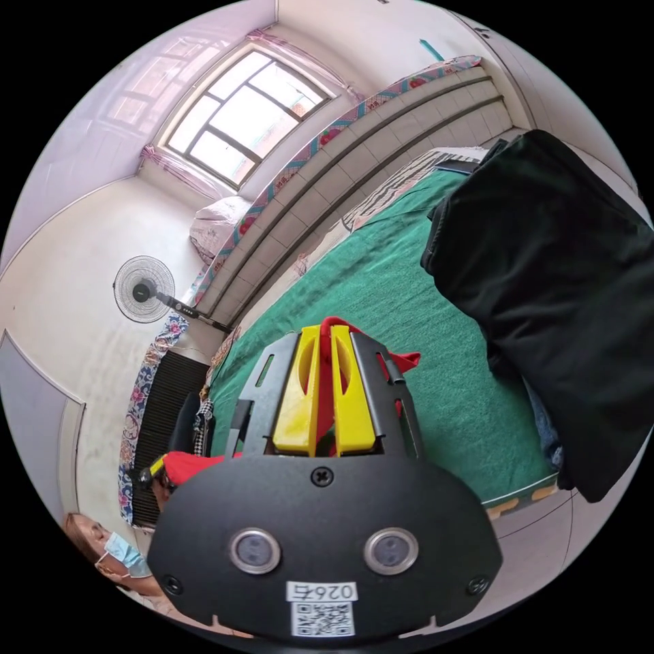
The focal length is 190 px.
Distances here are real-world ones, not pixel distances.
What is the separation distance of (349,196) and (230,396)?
2067 millimetres

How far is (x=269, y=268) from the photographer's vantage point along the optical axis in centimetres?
212.6

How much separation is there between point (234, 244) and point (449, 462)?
2.320 meters

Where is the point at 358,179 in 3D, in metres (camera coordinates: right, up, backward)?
(0.303, 1.500, -1.517)

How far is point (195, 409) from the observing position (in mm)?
1200

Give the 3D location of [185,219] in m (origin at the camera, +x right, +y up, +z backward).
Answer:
(-3.196, 2.526, -3.140)

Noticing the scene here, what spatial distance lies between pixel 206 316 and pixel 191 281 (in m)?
1.215

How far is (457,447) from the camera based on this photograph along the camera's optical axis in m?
0.293

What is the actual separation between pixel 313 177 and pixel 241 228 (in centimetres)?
88.1

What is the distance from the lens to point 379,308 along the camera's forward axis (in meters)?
0.604

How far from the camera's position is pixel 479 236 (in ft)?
0.816

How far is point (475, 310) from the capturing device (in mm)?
273

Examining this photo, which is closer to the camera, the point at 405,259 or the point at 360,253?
the point at 405,259

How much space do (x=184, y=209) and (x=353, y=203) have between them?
429.5 cm

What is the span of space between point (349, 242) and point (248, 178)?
14.234ft

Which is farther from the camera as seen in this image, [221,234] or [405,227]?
[221,234]

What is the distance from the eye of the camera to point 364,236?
2.634ft

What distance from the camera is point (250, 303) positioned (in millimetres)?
2411

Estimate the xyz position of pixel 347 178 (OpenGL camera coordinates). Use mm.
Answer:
(193, 1488, -1503)

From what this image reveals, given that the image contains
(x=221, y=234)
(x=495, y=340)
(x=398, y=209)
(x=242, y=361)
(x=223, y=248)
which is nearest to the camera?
(x=495, y=340)

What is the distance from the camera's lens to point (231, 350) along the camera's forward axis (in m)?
1.533

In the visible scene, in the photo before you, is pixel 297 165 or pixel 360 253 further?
pixel 297 165

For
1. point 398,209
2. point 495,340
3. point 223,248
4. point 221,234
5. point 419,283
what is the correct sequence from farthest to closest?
point 221,234 → point 223,248 → point 398,209 → point 419,283 → point 495,340
